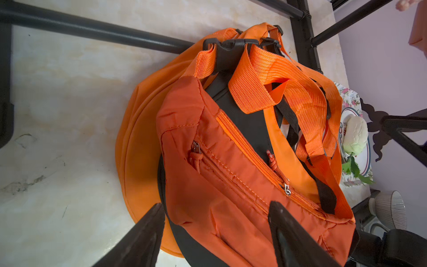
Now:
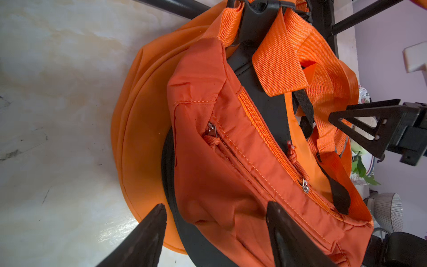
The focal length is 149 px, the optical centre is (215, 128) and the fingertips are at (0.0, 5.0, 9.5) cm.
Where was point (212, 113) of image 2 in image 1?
[196, 133]
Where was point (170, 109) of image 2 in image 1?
[158, 136]
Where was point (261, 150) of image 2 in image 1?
[241, 161]
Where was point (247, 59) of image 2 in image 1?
[225, 85]
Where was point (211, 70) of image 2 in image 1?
[191, 101]
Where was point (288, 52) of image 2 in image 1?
[254, 79]
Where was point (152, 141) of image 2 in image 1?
[149, 160]
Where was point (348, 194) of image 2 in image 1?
[334, 194]
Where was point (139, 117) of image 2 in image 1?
[137, 141]
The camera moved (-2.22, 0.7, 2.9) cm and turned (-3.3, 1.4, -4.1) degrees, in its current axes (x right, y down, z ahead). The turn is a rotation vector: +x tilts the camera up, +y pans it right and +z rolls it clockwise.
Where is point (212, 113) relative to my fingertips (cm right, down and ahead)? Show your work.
Match in image 1: (196, 133)
Lens distortion: small
Without the rotation = (196, 133) rotated by (3.3, -1.4, 4.1) degrees = (192, 123)
Disparity in x = 192 - 212 = -20 px
Pixels from centre = 192 - 215 = -23 px
Depth = (focal length × move right - pixels from centre × move ahead) / disparity = (149 × (-2.22) - (-23) × 2.9) / (-20) = (-330.78 - (-66.7)) / (-20) = -264.08 / (-20) = 13.2 cm
Right of the camera = (x - centre x) × depth / focal length = (212 - 215) × 13.2 / 149 = -0.3 cm
Down from the camera = (y - centre y) × depth / focal length = (113 - 128) × 13.2 / 149 = -1.3 cm
Offset = (right, down, depth) - fingertips = (-0.3, -1.3, 13.2) - (0.0, 5.0, 9.5) = (-0.3, -6.3, 3.7) cm
Would the fingertips close on that exact spot? no
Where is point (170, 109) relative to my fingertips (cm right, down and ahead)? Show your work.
Match in image 1: (158, 136)
Lens distortion: small
Without the rotation = (158, 136) rotated by (3.3, -1.4, 4.1) degrees = (154, 123)
Disparity in x = 154 - 170 = -16 px
Pixels from centre = 154 - 215 = -61 px
Depth = (focal length × move right - pixels from centre × move ahead) / disparity = (149 × (-2.22) - (-61) × 2.9) / (-16) = (-330.78 - (-176.9)) / (-16) = -153.88 / (-16) = 9.6 cm
Right of the camera = (x - centre x) × depth / focal length = (170 - 215) × 9.6 / 149 = -2.9 cm
Down from the camera = (y - centre y) × depth / focal length = (109 - 128) × 9.6 / 149 = -1.2 cm
Offset = (right, down, depth) - fingertips = (-2.9, -1.2, 9.6) - (0.0, 5.0, 9.5) = (-2.9, -6.2, 0.1) cm
Would the fingertips close on that exact spot? no
